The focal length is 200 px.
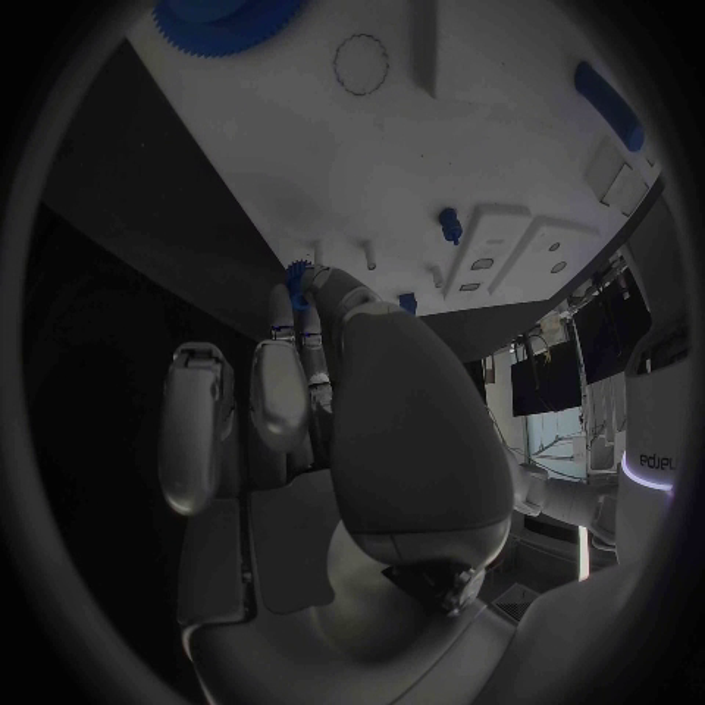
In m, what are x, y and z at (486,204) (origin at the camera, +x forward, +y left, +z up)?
(0.107, -0.101, 0.086)

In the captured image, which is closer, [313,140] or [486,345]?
[313,140]

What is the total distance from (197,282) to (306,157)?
15.3cm

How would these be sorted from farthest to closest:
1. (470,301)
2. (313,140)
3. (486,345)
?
(486,345)
(470,301)
(313,140)

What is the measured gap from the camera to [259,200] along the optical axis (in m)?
0.102

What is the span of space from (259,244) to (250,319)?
4.90 inches

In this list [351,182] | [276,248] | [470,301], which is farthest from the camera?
[470,301]

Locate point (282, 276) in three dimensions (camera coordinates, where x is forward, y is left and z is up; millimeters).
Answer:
(178, 63, 58)

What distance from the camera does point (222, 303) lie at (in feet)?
0.654

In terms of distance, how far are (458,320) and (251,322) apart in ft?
1.062

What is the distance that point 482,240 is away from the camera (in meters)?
0.130

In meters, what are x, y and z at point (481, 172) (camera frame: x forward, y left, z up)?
(0.087, -0.083, 0.091)

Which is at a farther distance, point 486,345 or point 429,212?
point 486,345

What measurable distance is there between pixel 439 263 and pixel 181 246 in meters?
0.231

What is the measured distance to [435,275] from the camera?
0.574 ft

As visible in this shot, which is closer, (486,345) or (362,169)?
(362,169)

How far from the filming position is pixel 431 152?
82 mm

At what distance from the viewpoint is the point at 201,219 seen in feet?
0.344

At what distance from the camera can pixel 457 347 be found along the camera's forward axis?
1.460ft

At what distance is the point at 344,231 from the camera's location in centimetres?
13.4

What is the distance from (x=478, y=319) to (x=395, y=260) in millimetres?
229

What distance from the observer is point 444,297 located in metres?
0.219

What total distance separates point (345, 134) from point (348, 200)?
0.123 ft
